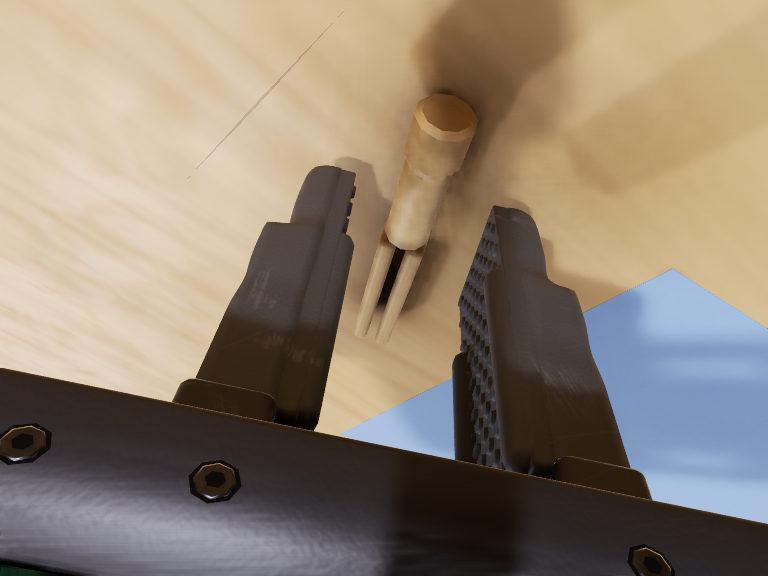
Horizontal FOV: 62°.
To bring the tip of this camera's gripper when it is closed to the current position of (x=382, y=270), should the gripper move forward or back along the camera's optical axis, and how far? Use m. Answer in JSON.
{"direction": "forward", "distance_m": 0.028}

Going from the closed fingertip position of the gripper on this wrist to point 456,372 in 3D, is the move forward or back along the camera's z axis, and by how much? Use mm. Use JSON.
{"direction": "back", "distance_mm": 20}

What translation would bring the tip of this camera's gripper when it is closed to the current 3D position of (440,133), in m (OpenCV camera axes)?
(0.005, -0.020, -0.021)

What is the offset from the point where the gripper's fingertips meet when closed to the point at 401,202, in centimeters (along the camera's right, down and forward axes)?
(-0.2, -0.9, 0.3)

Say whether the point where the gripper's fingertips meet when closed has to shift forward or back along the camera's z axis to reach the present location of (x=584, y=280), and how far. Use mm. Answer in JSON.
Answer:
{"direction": "forward", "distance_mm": 26}

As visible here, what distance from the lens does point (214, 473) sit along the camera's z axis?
2.38 inches

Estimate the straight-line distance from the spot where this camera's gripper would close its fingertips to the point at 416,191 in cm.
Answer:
1.1

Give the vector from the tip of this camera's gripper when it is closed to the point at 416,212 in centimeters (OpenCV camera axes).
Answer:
(0.2, -0.7, 0.3)

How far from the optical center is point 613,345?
0.660 ft

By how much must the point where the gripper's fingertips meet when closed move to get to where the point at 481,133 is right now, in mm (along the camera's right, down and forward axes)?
(16, -24, -6)

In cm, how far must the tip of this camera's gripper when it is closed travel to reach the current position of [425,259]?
4.0

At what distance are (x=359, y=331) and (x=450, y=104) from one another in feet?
0.317

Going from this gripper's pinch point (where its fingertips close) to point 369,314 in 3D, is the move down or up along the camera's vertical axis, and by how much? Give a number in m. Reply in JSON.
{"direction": "down", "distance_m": 0.020}

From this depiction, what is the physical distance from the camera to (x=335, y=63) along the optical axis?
0.466 feet

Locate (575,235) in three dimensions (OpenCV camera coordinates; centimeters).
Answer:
(4.9, -1.4, 16.5)

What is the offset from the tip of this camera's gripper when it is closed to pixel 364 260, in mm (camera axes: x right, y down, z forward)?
(-12, 3, 49)

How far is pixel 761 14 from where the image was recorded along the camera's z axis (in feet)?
0.355

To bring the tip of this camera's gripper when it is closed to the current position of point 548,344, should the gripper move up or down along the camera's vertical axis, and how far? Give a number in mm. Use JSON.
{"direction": "down", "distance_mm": 21}

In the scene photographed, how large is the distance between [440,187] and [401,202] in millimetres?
12
